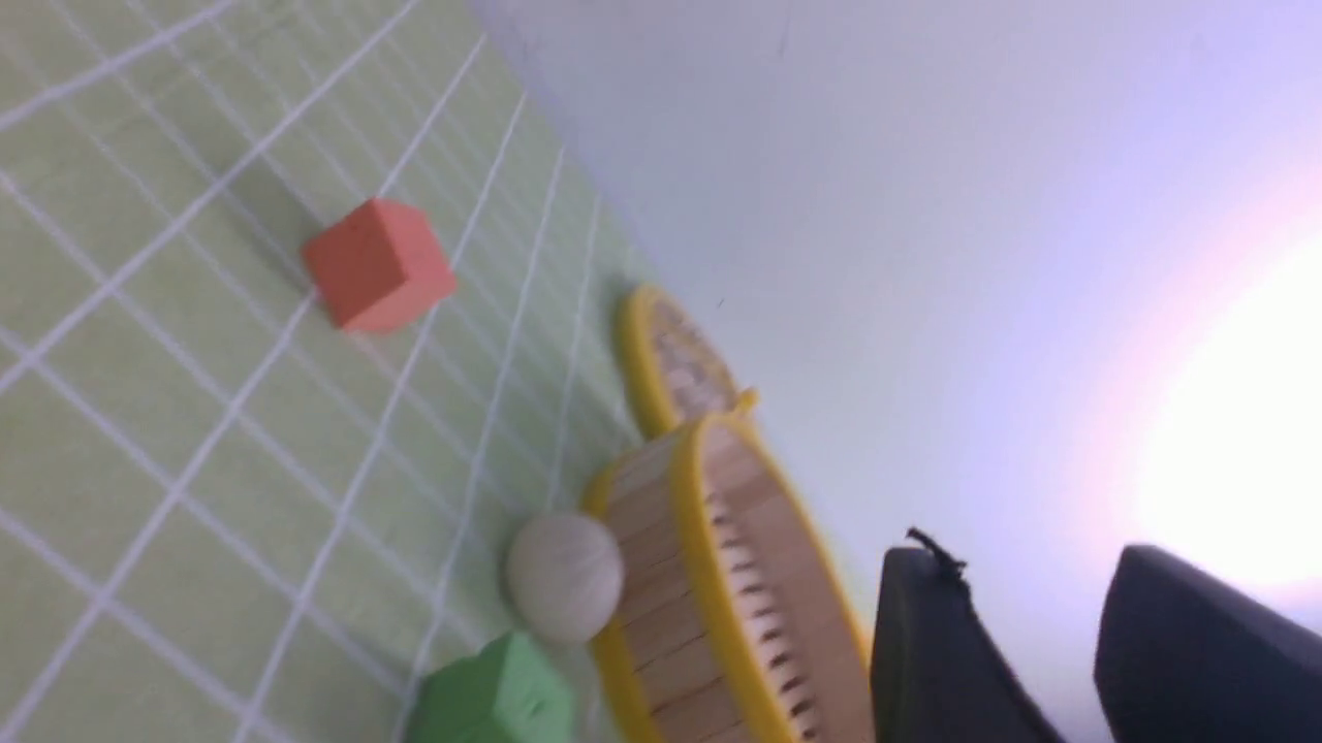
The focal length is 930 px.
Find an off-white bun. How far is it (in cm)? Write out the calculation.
Pixel: (565, 578)
Opposite edges: (564, 513), (564, 643)
Span in pixels = 643 - 513 = 130 px
True span: about 5.2 cm
Depth = focal length * true span / span in pixels = 930 * 5.2 / 130 = 37.2 cm
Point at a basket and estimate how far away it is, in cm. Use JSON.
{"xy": [662, 578], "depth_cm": 40.8}
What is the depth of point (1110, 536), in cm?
95.1
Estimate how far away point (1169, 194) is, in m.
0.76
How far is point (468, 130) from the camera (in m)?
0.58
